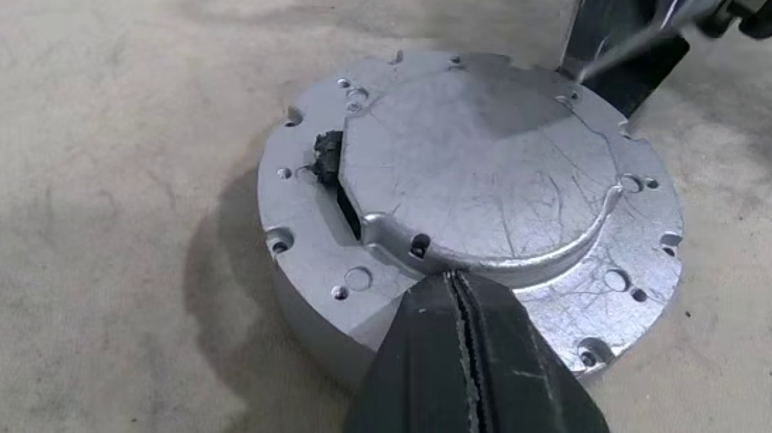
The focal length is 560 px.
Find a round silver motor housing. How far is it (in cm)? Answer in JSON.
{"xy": [484, 167], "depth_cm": 11.9}
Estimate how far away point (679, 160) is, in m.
0.195
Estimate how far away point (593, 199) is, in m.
0.119
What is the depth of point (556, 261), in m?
0.109
